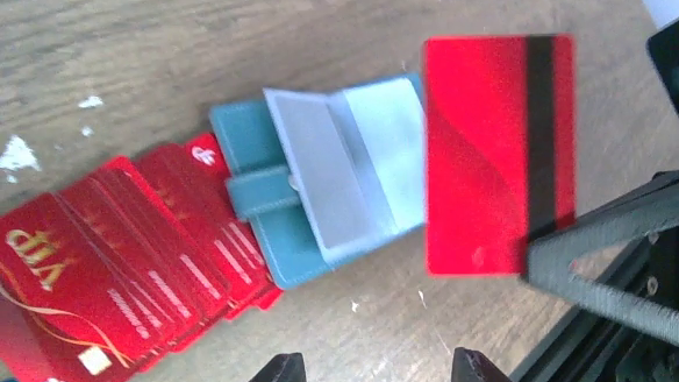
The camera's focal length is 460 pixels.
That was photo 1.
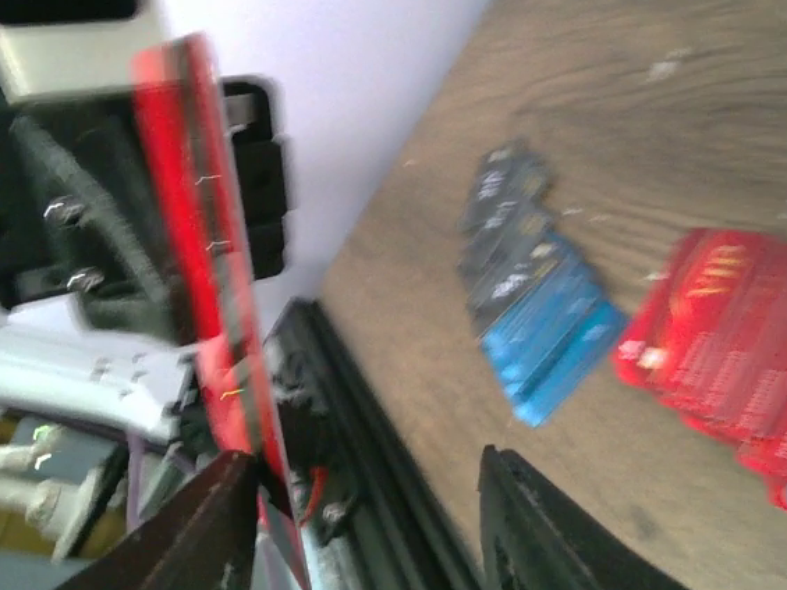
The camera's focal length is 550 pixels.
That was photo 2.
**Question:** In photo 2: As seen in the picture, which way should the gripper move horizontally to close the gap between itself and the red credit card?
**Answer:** right

